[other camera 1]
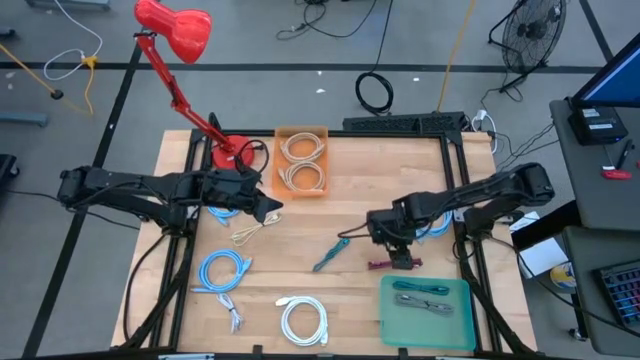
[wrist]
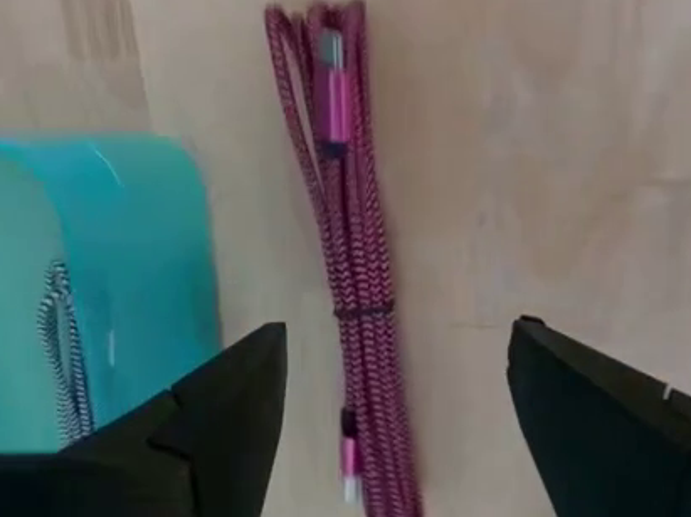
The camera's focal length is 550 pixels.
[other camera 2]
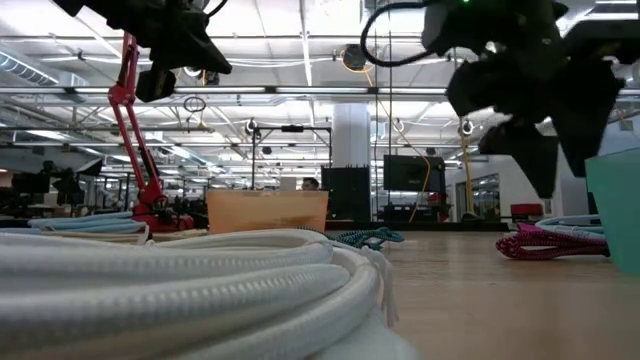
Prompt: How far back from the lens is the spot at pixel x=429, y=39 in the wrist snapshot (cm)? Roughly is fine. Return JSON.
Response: {"answer_cm": 14}

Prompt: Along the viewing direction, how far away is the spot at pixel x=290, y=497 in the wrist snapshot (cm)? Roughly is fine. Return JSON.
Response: {"answer_cm": 21}

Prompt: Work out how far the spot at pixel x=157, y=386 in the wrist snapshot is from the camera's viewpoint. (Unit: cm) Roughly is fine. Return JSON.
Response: {"answer_cm": 16}

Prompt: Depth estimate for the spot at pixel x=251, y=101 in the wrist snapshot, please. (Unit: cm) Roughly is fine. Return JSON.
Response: {"answer_cm": 16}

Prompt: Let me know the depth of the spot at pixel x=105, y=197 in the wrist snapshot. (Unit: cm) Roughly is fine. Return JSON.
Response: {"answer_cm": 13}

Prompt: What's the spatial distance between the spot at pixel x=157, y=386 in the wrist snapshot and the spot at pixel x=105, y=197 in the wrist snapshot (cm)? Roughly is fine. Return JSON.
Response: {"answer_cm": 6}

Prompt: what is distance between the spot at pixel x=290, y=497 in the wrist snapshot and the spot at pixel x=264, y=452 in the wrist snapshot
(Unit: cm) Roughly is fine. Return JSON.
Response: {"answer_cm": 13}

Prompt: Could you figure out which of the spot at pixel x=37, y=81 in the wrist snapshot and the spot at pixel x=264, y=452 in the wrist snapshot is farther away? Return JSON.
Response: {"answer": "spot at pixel x=37, y=81 in the wrist snapshot"}

